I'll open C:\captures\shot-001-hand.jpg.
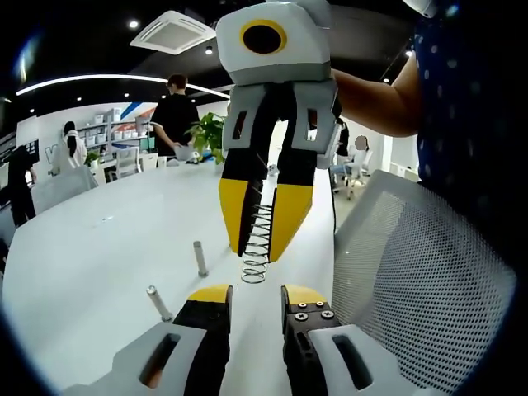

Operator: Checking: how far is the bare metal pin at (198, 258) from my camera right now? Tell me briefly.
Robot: About 22.3cm.
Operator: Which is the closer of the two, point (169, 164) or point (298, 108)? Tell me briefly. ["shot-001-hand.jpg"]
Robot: Going with point (298, 108).
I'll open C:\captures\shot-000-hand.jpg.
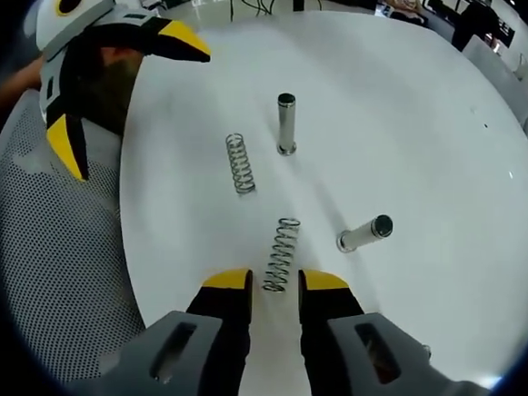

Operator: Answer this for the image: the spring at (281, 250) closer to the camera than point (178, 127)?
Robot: Yes
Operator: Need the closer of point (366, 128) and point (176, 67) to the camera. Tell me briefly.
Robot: Going with point (366, 128).
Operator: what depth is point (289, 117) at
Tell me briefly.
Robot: 12.2cm from the camera.
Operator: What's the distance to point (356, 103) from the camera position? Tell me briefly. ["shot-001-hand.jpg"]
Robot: Roughly 19.9cm from the viewpoint.
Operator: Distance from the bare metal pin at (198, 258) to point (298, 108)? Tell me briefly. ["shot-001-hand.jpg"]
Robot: approx 21.5cm
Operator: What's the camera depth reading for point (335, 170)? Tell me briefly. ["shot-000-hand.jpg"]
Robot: Somewhere near 15.0cm.
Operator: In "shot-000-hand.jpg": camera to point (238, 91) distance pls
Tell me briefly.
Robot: Close to 19.7cm.
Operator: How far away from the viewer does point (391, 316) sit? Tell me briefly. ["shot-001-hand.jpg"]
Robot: Depth: 11.4cm.
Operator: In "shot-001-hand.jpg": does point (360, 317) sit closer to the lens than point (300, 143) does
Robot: No
